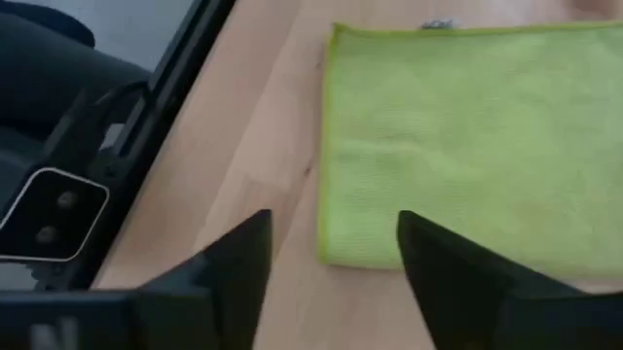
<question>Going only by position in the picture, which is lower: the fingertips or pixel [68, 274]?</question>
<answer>pixel [68, 274]</answer>
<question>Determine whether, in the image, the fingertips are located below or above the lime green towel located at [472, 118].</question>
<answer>below</answer>
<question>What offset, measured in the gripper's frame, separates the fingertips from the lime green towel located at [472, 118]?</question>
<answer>right 7.9 cm; up 2.4 cm; forward 8.1 cm</answer>
